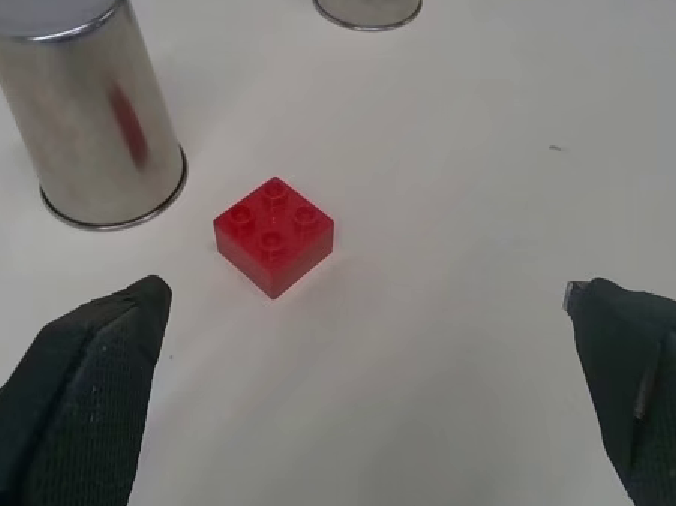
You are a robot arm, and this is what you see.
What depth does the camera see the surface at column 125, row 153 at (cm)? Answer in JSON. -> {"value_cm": 21.3}
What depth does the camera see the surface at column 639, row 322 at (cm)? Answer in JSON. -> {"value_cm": 7.9}
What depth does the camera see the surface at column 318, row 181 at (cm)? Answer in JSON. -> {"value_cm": 24.8}
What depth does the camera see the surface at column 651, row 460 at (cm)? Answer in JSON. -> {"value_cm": 7.6}
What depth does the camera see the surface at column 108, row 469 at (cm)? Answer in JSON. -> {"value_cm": 7.3}
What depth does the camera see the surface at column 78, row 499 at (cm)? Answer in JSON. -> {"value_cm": 6.5}
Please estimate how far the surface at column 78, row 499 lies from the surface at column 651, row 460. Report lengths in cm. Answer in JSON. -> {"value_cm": 7.0}
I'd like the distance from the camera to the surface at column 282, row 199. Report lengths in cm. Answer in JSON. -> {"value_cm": 21.7}
